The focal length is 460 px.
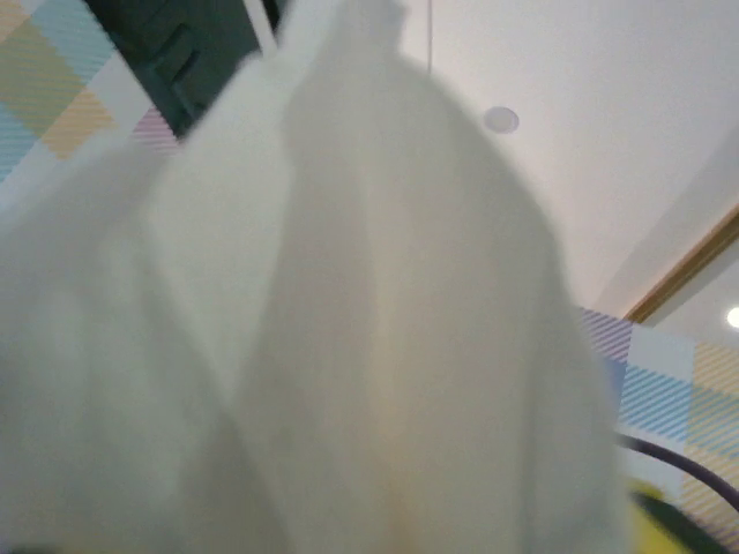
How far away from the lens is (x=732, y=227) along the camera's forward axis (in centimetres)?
183.3

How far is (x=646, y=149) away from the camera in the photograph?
1662 millimetres

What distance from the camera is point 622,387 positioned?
0.678m

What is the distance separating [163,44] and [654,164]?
2534 millimetres

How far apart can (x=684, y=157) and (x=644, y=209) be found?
0.967 feet

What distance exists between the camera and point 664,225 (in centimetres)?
195.0

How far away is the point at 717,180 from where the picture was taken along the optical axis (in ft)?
5.578

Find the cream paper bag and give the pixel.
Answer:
(381, 346)

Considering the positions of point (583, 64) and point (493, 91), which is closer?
point (583, 64)

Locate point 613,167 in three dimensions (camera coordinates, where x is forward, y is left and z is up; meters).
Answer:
(1.767, -0.985, 0.435)

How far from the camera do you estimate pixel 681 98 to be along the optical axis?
147.4 cm

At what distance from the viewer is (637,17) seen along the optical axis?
4.329ft

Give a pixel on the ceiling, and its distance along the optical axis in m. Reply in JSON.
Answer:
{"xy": [601, 92], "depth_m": 1.525}

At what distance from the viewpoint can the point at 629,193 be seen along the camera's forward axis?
1.853 metres

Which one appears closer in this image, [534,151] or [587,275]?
[534,151]

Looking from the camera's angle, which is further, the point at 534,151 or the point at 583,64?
the point at 534,151

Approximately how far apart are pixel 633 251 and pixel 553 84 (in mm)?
1008

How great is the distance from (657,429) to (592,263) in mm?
1811

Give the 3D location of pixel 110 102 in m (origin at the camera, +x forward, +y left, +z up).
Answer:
(0.577, 0.325, 0.227)
